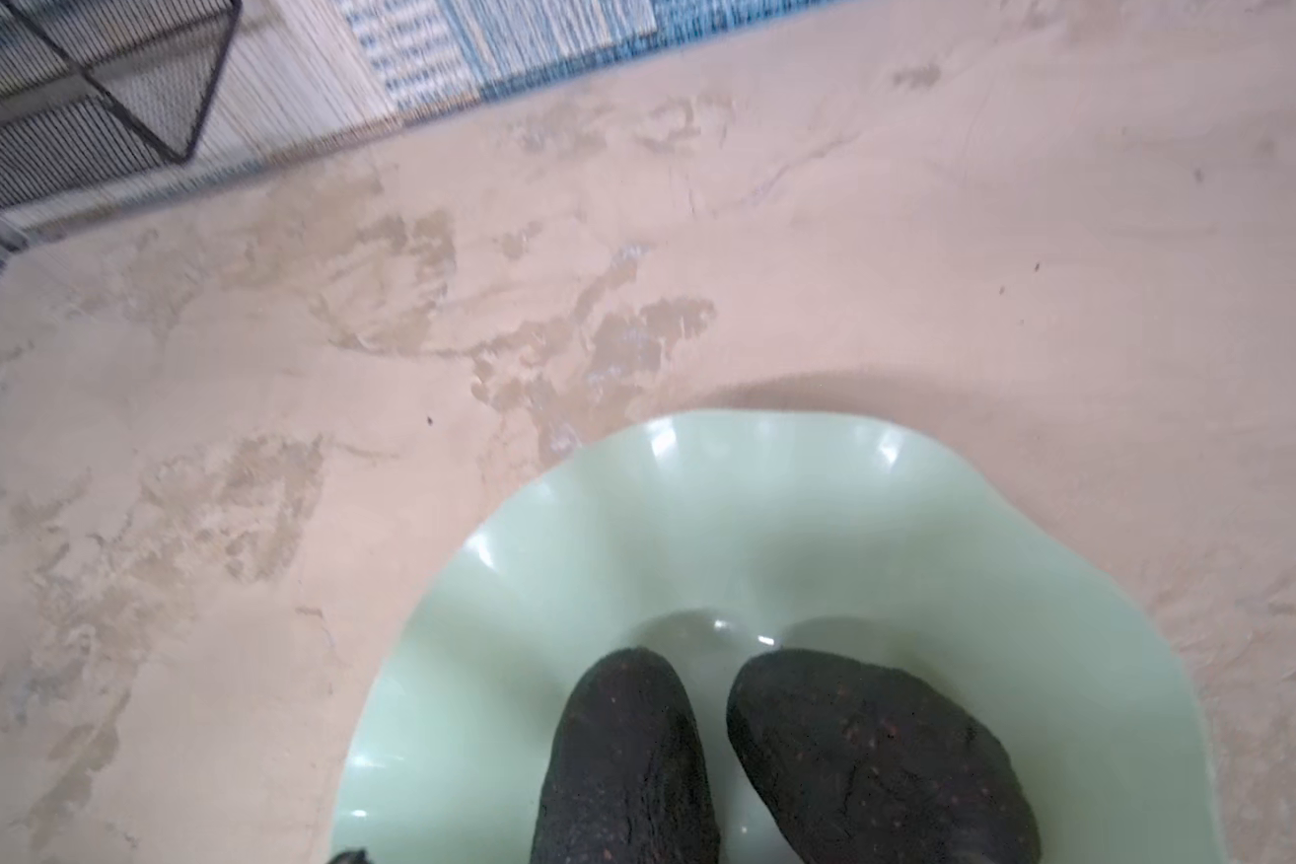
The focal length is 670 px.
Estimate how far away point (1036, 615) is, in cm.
16.9
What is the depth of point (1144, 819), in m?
0.146
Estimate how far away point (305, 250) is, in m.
0.440
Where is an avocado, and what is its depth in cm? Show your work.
Pixel: (625, 846)
Edge pixels: (538, 815), (719, 844)
Apparent span = √((719 − 538)² + (844 − 815)²) = 183 px
True span ≈ 5.4 cm
Depth = focal length × true span / apparent span = 670 × 5.4 / 183 = 19.8 cm
